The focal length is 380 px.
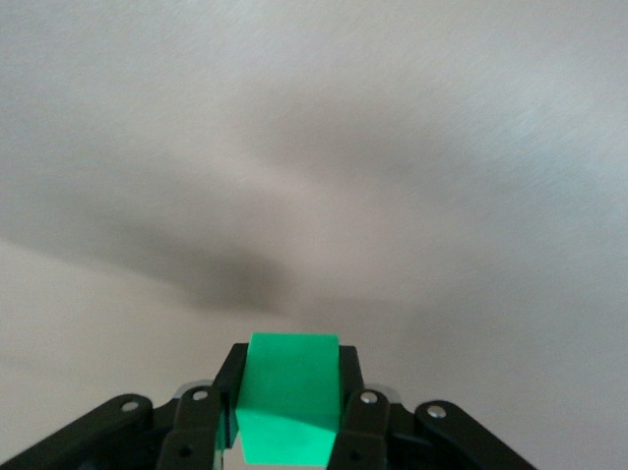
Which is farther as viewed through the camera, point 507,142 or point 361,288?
point 361,288

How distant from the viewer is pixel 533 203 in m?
0.18

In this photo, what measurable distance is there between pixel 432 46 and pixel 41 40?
0.16 meters

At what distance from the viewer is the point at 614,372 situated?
0.22 meters

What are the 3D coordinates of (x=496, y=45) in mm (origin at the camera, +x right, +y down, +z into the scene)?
(74, -77, 154)

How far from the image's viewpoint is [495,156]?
0.17m

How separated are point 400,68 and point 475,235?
0.09m

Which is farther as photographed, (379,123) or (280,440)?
(379,123)

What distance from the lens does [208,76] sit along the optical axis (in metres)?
0.17

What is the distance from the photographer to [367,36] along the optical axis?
155 mm

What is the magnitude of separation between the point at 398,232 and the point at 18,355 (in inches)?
9.51

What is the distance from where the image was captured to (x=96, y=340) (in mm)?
228

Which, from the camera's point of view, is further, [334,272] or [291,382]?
[334,272]

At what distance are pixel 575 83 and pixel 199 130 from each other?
163 millimetres

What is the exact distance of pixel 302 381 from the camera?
13.1 cm

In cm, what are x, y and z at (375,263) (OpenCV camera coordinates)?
(3.2, 1.5, 19.7)

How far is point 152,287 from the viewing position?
0.21 m

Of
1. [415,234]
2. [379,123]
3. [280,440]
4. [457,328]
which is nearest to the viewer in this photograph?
[280,440]

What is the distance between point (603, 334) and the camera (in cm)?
20.7

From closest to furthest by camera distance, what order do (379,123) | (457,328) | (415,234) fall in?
(379,123) → (415,234) → (457,328)

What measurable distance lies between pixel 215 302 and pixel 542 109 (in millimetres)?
186

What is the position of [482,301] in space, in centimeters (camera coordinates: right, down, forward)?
(9.0, 3.6, 20.2)
